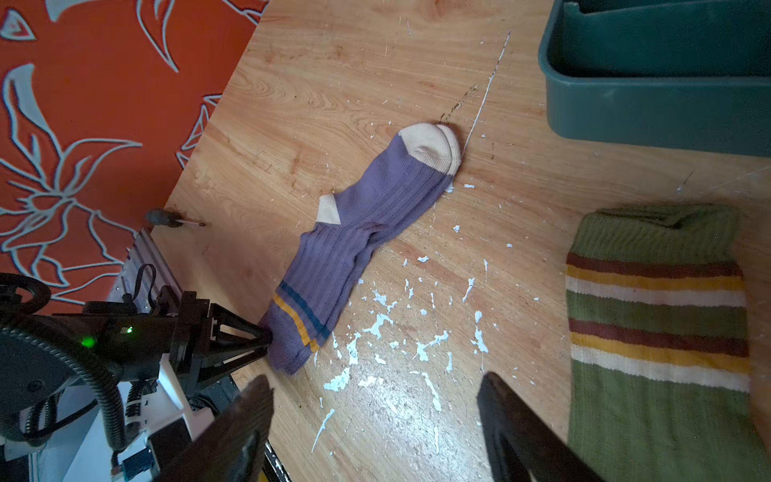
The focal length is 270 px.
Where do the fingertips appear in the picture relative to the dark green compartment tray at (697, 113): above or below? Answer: below
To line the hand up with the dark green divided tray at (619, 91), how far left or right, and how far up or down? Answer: right by 0.154 meters, then up by 0.086 meters
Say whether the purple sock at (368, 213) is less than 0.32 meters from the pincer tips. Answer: yep
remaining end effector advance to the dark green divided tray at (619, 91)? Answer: ~0.124 meters
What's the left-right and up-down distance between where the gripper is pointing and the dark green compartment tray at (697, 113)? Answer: right by 0.198 meters, then up by 0.074 meters
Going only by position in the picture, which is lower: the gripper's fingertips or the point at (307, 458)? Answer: the point at (307, 458)
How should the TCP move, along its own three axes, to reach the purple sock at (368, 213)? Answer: left by 0.006 meters, then down by 0.036 meters, then forward by 0.231 meters
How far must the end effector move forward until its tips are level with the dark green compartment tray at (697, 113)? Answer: ~0.114 meters
